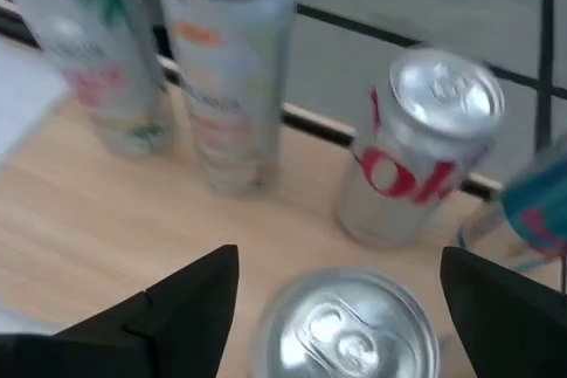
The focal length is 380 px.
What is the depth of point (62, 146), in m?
0.281
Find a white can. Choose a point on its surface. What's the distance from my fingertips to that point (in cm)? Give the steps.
Where the fingertips would meet: pixel (343, 261), depth ≈ 10.9 cm
White can: pixel (85, 19), depth ≈ 18.0 cm
Ahead = object depth − fingertip depth = 18.0 − 10.9 = 7.1 cm
Right of the fingertips ≈ -11.6 cm
Down from the fingertips ≈ -10.4 cm
Total distance = √(ahead² + right² + down²) = √(7.1² + (-11.6)² + (-10.4)²) = 17.1 cm
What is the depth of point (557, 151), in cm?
18.7
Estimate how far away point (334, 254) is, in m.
0.264
